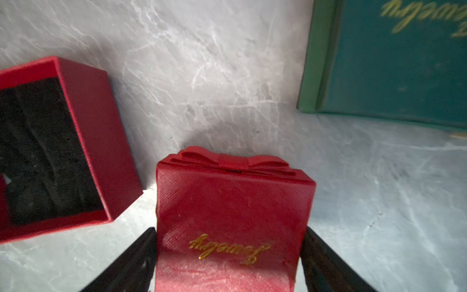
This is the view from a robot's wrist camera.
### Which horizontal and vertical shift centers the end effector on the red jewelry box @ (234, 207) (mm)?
2 to the right, 21 up

